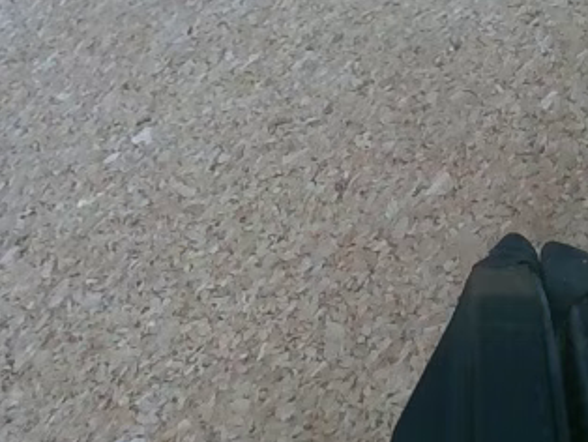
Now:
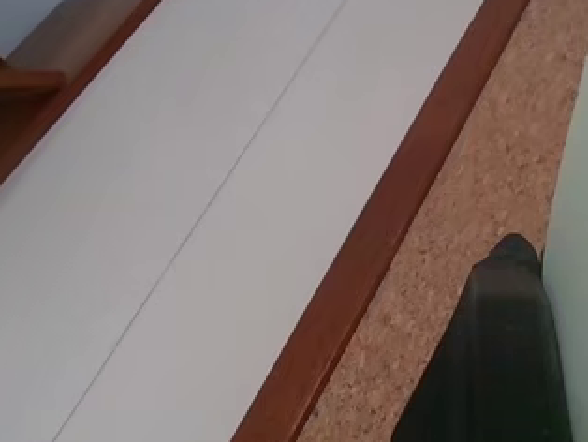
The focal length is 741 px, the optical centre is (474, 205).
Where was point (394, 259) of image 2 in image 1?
out of view
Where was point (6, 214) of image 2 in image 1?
out of view
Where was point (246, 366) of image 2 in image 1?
out of view
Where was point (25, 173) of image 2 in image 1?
out of view
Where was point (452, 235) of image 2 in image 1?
out of view
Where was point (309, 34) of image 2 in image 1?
out of view
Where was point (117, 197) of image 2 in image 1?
out of view
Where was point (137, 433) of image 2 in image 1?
out of view
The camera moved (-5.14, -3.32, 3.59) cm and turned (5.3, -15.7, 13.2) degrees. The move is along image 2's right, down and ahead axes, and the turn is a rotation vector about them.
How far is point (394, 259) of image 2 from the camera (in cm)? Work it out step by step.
Same point in image 1: out of view, so can't triangulate
Depth by eye ≈ 18.4 cm
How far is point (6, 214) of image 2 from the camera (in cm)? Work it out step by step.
Same point in image 1: out of view, so can't triangulate
Depth by eye ≈ 37.7 cm
